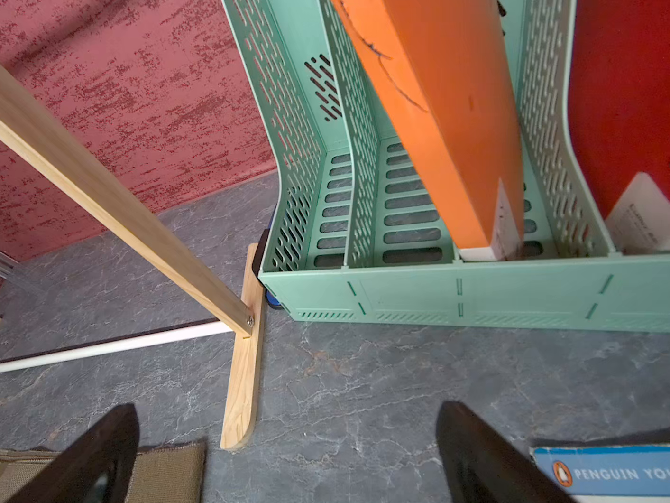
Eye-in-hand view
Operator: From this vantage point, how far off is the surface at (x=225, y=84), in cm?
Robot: 43.5 cm
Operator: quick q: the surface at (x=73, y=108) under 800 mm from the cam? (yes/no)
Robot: yes
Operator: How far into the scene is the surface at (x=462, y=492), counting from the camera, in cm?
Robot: 9.0 cm
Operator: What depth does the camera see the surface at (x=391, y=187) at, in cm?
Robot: 40.7 cm
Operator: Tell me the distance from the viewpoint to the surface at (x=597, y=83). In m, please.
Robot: 0.265 m
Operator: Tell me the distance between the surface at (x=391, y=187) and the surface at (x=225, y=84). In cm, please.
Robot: 27.3 cm
